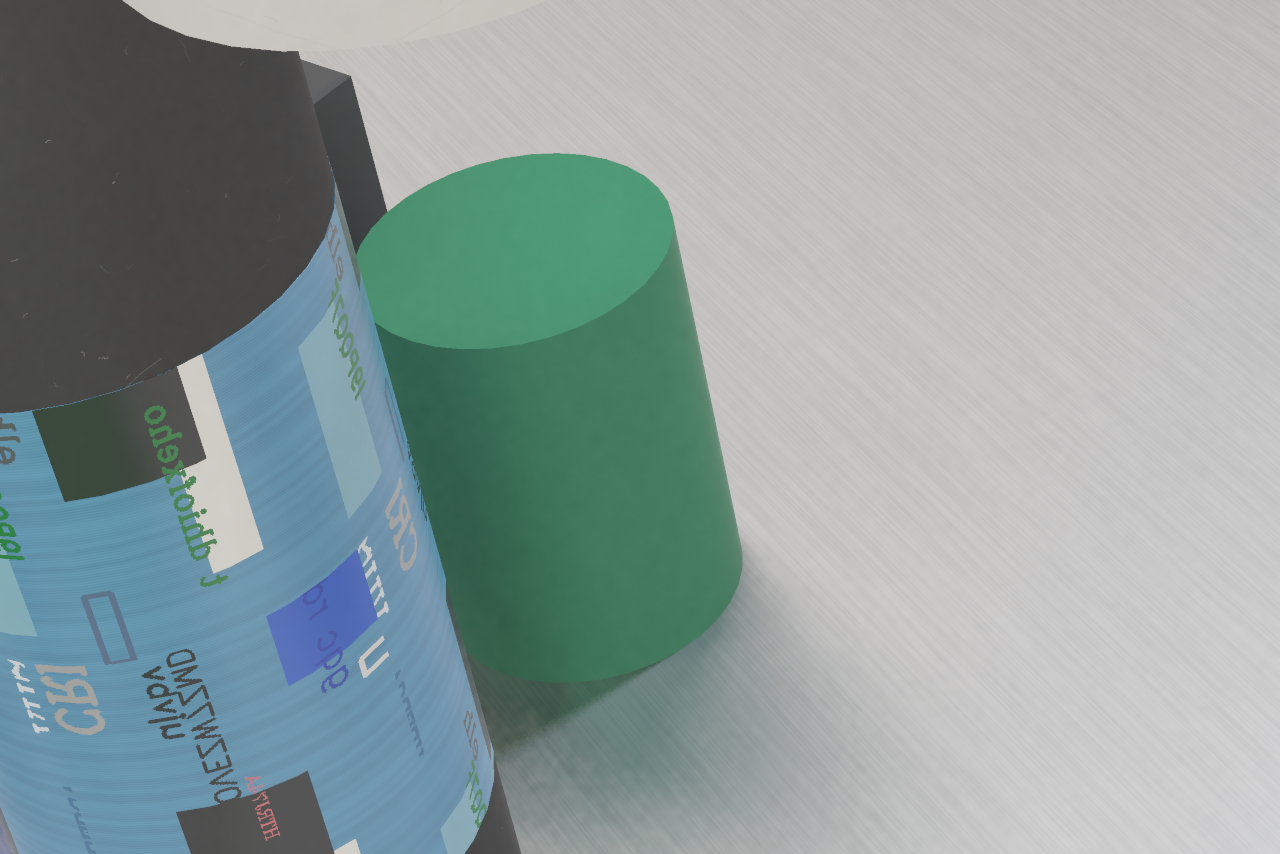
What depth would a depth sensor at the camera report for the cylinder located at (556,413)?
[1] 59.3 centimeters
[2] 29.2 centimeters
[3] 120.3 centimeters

1

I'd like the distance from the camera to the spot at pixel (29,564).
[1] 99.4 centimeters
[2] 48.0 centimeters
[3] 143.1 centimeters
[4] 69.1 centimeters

2

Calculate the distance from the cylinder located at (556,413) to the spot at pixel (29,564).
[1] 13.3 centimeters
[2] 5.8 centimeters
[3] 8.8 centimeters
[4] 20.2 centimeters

1

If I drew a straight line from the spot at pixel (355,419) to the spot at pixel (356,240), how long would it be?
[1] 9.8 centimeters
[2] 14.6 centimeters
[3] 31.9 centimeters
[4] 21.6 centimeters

2

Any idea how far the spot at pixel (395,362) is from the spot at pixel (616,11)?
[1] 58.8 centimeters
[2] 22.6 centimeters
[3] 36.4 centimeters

2

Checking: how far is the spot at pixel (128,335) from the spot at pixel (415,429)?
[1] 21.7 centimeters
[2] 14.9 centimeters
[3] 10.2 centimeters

2

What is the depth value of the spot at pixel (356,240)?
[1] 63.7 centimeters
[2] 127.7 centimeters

1

